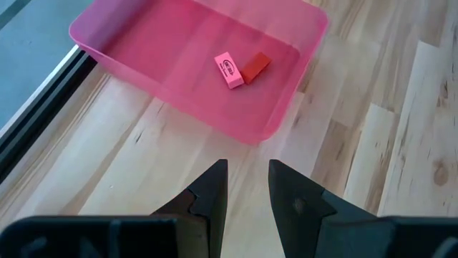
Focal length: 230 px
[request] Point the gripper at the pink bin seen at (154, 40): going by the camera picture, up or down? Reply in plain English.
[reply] Up.
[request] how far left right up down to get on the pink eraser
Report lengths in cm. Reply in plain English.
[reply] Needs 1.9 centimetres to the left and 3.6 centimetres up to point at the pink eraser.
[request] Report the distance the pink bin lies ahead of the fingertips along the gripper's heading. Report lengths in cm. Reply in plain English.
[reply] Roughly 26.0 centimetres.
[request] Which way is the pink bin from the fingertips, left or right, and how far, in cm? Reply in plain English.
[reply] It's 12.0 centimetres to the left.
